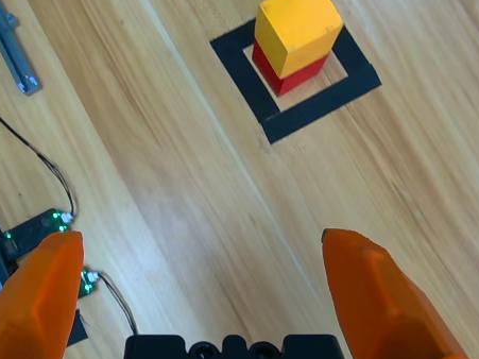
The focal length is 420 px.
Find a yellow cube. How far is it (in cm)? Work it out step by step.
Pixel: (298, 21)
Edge pixels: (260, 47), (334, 5)
Span in the image = sqrt((334 - 260)^2 + (47 - 5)^2) = 85 px
True span: about 5.6 cm
Distance = focal length * true span / span in the image = 420 * 5.6 / 85 = 27.7 cm
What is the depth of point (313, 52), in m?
0.28
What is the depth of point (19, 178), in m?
0.35
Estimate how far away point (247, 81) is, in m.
0.34
